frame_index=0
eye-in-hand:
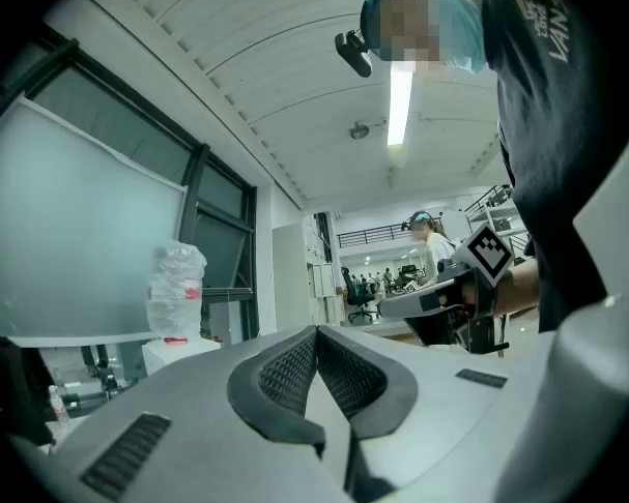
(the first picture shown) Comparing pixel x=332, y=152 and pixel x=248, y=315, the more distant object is pixel x=332, y=152.
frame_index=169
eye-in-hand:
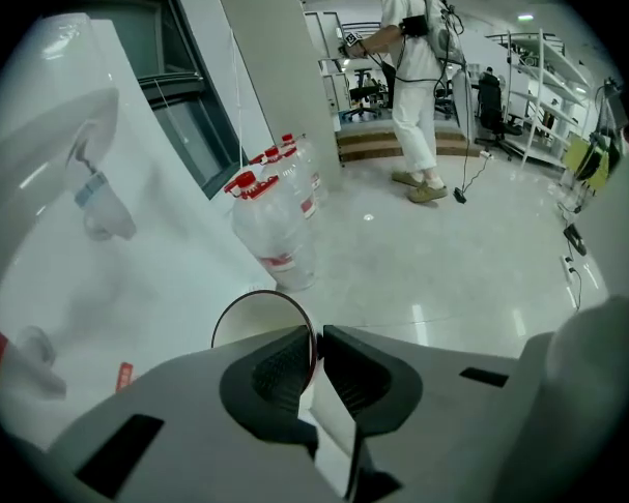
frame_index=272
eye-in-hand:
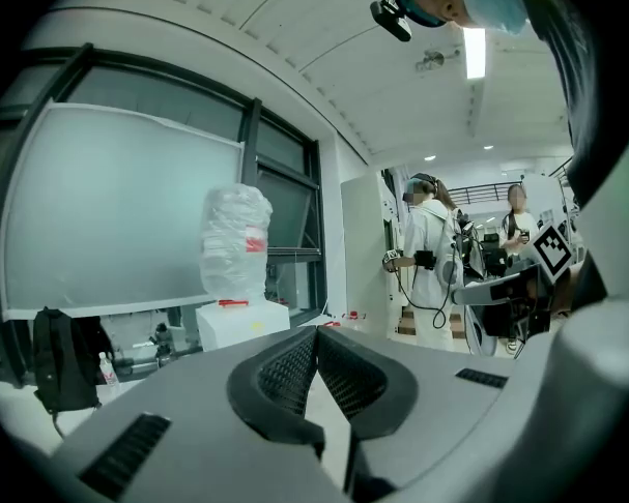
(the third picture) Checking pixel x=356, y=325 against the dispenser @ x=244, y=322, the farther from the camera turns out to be pixel x=356, y=325.
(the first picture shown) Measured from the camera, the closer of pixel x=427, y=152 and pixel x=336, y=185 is pixel x=427, y=152.
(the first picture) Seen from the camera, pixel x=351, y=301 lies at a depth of 3.50 m.
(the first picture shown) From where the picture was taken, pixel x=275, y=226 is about 2.23 m away.
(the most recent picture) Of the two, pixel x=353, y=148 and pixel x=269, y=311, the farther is pixel x=353, y=148.
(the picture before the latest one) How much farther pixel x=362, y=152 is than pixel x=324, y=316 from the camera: 0.97 m.
